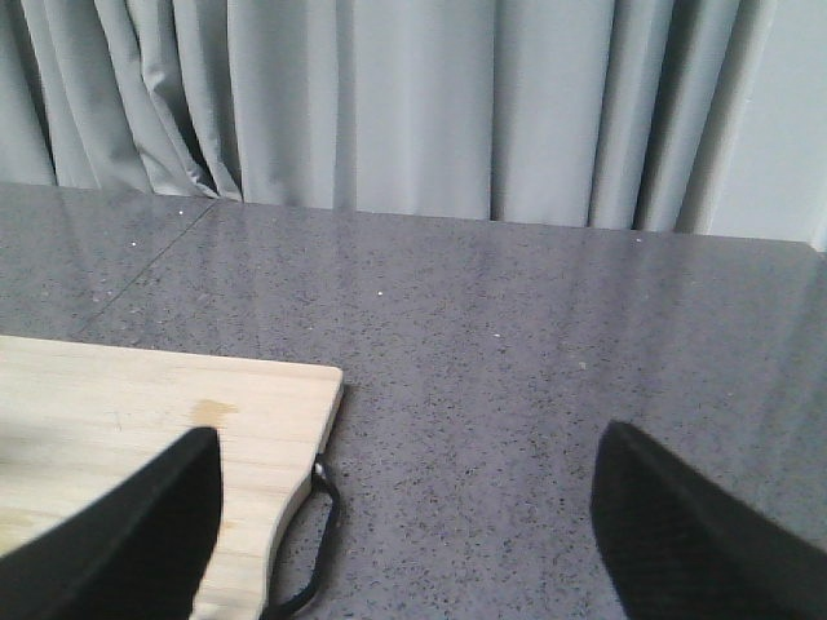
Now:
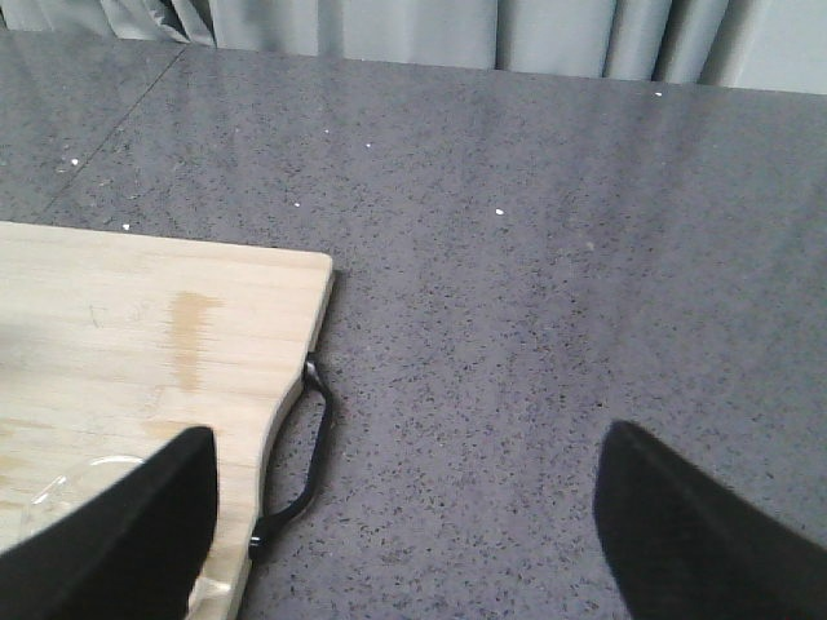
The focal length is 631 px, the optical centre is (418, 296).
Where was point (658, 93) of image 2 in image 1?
[638, 240]
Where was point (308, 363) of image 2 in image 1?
[317, 464]
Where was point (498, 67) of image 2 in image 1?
[493, 218]
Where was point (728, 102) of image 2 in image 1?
[702, 247]
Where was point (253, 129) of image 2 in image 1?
[273, 267]
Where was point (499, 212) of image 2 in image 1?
[497, 335]
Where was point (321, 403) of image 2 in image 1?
[328, 504]
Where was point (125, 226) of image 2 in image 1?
[152, 346]
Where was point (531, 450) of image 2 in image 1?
[533, 549]
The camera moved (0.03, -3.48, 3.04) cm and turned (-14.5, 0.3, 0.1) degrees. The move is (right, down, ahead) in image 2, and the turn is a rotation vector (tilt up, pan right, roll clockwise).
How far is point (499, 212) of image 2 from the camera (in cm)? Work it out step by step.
Match in image 1: (497, 335)
Lens distortion: small
Without the rotation = (497, 335) rotated by (14.5, -0.3, -0.1) degrees = (495, 174)
Parallax in y = 174 - 212 = -38 px
Pixels from centre = 174 - 296 = -122 px
Depth = (focal length * move down - pixels from centre * move ahead) / parallax = (631 * (-3.48) - (-122) * 3.04) / (-38) = (-2195.88 - (-370.88)) / (-38) = -1825 / (-38) = 48.0 cm
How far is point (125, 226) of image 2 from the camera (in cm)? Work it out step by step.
Match in image 1: (152, 346)
Lens distortion: small
Without the rotation = (152, 346) rotated by (14.5, -0.3, -0.1) degrees = (145, 185)
Parallax in y = 185 - 226 = -41 px
Pixels from centre = 185 - 296 = -111 px
Depth = (focal length * move down - pixels from centre * move ahead) / parallax = (631 * (-3.48) - (-111) * 3.04) / (-41) = (-2195.88 - (-337.44)) / (-41) = -1858.44 / (-41) = 45.3 cm
